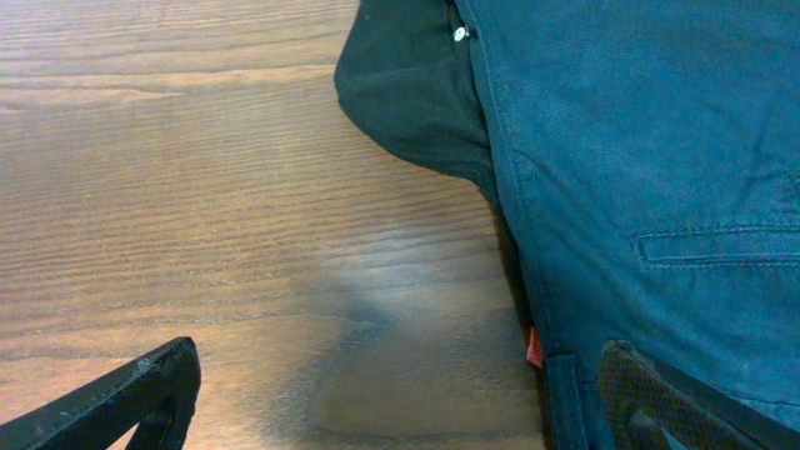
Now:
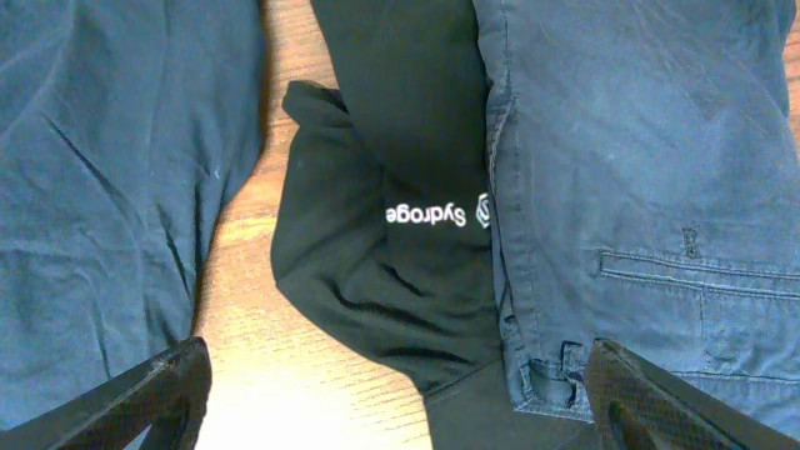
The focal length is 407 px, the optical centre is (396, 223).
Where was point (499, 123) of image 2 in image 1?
out of view
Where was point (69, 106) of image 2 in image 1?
out of view
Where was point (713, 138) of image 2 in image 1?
out of view
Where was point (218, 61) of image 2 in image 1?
out of view
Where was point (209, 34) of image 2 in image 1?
out of view
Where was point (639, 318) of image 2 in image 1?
[743, 102]
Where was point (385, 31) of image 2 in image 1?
out of view
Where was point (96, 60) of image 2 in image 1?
out of view
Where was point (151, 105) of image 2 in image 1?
out of view
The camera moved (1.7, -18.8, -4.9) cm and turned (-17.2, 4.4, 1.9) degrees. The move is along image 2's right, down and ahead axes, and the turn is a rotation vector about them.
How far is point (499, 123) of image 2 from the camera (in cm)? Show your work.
In image 1: out of view, so can't triangulate
Estimated depth ≈ 23.9 cm
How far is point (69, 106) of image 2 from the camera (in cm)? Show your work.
In image 1: out of view, so can't triangulate
Estimated depth ≈ 30.1 cm
